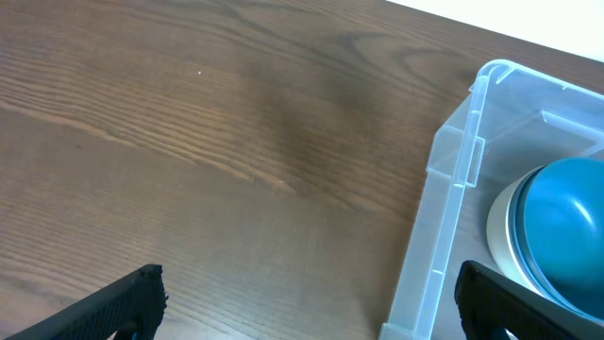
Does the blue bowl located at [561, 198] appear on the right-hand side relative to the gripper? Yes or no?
Yes.
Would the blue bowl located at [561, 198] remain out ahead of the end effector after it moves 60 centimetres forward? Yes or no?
No.
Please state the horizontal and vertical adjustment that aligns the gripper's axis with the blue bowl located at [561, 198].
Right by 32.0 centimetres, down by 12.5 centimetres.
